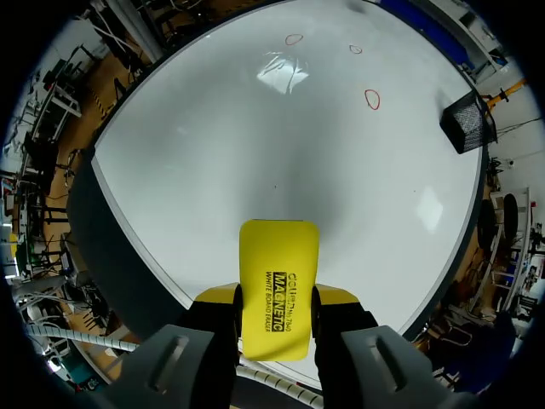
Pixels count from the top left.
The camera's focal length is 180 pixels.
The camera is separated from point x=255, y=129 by 18.2 cm.
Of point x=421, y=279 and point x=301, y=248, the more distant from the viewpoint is point x=421, y=279.
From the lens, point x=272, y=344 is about 9.5 cm away.
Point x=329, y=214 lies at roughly 17.8 cm from the camera.
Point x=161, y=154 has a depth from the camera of 18.1 cm.
